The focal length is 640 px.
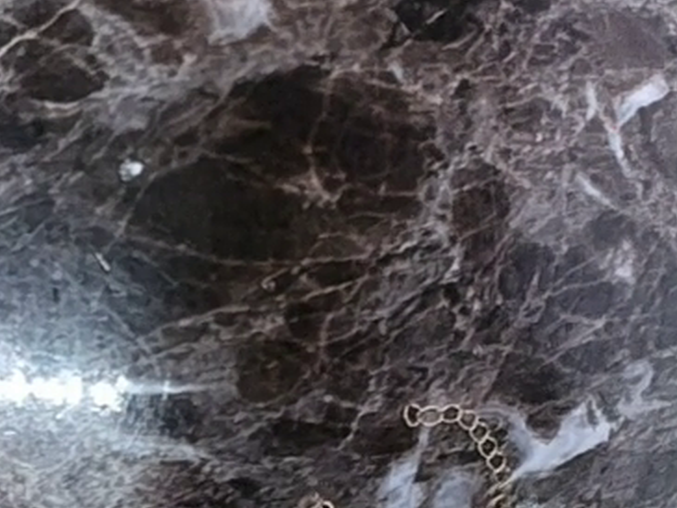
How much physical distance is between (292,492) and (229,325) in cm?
2.9

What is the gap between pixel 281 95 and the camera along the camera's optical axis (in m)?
0.09

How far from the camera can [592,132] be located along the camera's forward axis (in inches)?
3.52

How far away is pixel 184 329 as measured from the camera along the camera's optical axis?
0.293 ft

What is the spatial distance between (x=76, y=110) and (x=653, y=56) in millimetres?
87

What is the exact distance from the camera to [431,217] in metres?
0.09

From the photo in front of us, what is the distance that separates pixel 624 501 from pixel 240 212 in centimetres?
8.3

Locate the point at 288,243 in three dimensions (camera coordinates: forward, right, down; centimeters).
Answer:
(8.8, -0.7, -0.1)

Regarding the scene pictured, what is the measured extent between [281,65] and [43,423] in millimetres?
66

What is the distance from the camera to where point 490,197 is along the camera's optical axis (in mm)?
90

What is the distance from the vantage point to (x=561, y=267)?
0.09 m

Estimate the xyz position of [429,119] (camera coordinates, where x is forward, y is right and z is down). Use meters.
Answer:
(0.087, 0.013, -0.019)

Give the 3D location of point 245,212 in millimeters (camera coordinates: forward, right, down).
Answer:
(87, -13, -6)

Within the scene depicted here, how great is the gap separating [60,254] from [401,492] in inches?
2.52

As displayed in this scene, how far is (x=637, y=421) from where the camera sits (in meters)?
0.10

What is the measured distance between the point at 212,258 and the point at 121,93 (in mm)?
27

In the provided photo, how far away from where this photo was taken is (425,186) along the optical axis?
0.291 ft

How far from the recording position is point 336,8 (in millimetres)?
84
